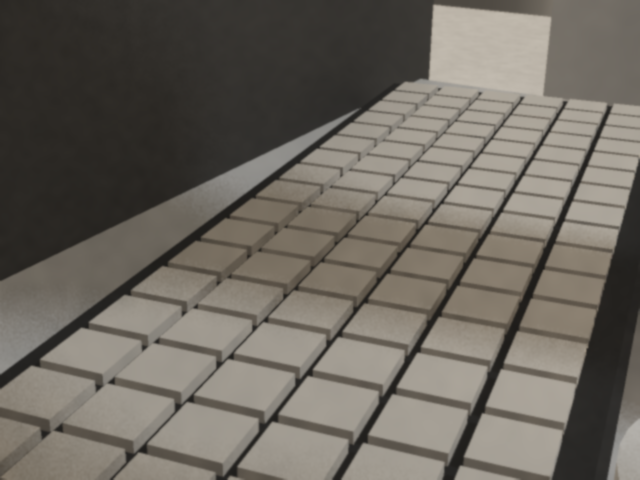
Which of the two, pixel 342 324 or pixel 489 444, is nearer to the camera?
pixel 489 444

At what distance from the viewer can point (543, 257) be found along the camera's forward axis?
0.278 meters

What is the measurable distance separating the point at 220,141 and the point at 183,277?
5.18 inches

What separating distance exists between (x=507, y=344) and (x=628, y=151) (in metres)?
0.160

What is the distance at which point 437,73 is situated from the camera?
3640 millimetres

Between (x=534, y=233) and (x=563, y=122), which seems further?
(x=563, y=122)

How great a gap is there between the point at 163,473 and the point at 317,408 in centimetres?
3.6

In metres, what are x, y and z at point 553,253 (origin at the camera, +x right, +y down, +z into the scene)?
(0.065, 0.004, 0.273)

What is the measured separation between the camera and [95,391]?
20.8 centimetres

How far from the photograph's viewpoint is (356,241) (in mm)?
279

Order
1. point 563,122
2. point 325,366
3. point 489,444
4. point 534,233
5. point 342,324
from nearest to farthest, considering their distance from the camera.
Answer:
point 489,444 < point 325,366 < point 342,324 < point 534,233 < point 563,122

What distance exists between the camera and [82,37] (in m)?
0.300

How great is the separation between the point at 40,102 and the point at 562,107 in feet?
0.779

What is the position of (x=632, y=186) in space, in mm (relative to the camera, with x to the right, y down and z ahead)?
(107, -18, 336)

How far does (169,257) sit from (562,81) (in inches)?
23.87

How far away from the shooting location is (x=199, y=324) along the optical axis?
23.1 cm

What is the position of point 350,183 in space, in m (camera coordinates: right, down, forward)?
(0.010, -0.019, 0.325)

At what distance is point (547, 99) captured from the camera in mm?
432

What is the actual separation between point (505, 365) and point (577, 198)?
11.5cm

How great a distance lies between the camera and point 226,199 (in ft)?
1.173

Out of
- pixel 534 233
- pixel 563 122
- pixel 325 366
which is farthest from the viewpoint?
pixel 563 122

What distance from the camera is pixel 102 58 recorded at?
0.310m

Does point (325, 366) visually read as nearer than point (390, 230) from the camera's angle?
Yes
